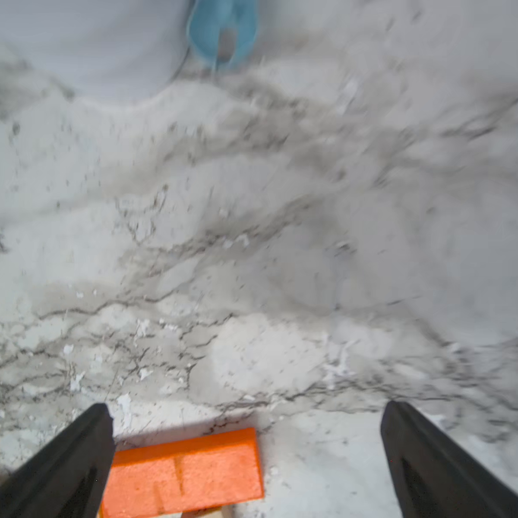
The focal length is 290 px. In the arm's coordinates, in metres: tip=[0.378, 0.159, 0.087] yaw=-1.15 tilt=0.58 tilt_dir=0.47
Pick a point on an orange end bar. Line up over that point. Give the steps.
Orange end bar: pixel (183, 470)
Going straight down, the gripper lands at: (247, 364)
Offset right in the picture ≈ -0.034 m
Offset up in the picture ≈ -0.051 m
Picture right, in the arm's axes = (cos(yaw), sin(yaw)) = (cos(-1.15), sin(-1.15)) = (0.408, -0.913)
Picture up, in the arm's axes = (-sin(yaw), cos(yaw)) = (0.913, 0.408)
Move = offset right · picture right + offset up · picture up = -0.034 · (0.408, -0.913) + (-0.051) · (0.913, 0.408) = (-0.060, 0.010) m
New position = tip + move = (0.378, 0.159) + (-0.060, 0.010) = (0.318, 0.169) m
Length of the move = √((-0.060)² + 0.010²) = 0.061 m
Lined up before moving (within 0.02 m)? 0.061 ≥ 0.02, so no
